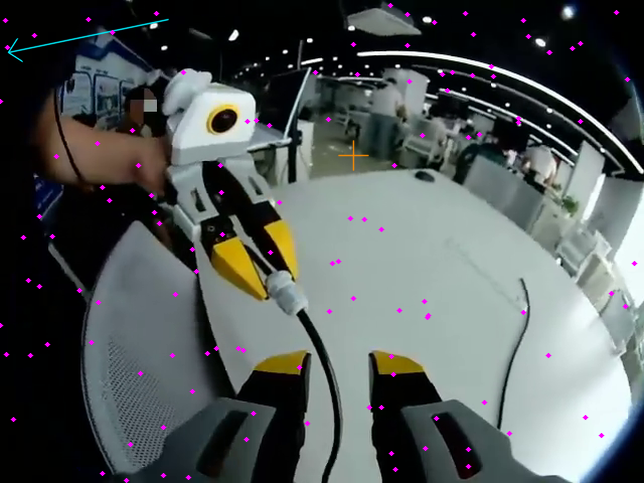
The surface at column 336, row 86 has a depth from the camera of 170.0 inches.
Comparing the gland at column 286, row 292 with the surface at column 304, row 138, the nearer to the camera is the gland at column 286, row 292.
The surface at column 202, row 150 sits 5.3 inches from the camera.
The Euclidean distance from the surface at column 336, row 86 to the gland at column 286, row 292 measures 236.4 inches.
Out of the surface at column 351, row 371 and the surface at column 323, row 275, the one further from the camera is the surface at column 323, row 275.
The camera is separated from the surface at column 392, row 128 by 120.2 inches.
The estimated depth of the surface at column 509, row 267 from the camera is 19.1 inches.
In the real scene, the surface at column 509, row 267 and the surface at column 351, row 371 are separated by 22.8 inches, point to point.
